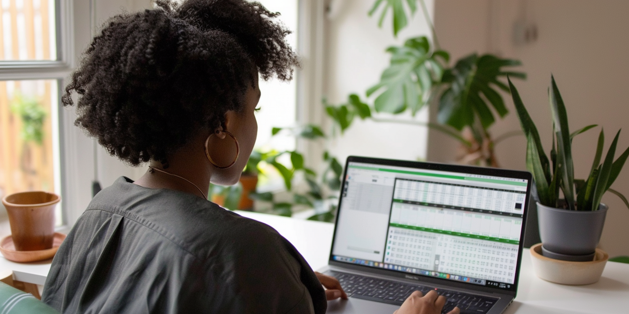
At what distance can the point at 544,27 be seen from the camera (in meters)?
2.72

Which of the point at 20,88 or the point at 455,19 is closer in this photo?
the point at 20,88

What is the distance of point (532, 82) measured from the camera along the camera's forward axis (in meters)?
2.75

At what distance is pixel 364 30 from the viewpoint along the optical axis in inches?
101

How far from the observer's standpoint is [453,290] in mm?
1084

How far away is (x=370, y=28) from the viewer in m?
2.56

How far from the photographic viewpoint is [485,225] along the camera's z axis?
3.63ft

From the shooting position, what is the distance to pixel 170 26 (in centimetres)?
78

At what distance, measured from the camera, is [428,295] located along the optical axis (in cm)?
91

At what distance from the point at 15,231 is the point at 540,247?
3.83 feet

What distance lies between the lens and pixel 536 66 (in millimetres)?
2742

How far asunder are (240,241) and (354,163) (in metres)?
0.60

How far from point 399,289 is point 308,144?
1.67 meters

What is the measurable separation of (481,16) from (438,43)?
423 mm

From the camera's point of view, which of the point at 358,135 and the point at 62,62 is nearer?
the point at 62,62

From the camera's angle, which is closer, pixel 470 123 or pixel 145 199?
pixel 145 199

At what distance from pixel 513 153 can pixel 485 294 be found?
1.95 meters

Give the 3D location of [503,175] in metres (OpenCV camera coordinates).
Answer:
(0.39, 0.04, 1.11)

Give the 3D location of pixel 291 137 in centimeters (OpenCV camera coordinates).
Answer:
(-11, -9, 262)

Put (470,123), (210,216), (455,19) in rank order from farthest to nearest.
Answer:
(455,19)
(470,123)
(210,216)

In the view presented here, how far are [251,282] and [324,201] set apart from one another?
154 cm

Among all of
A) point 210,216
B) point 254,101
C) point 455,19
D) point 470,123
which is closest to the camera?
point 210,216

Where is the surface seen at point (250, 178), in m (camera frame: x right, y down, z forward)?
(-0.27, 0.09, 2.27)
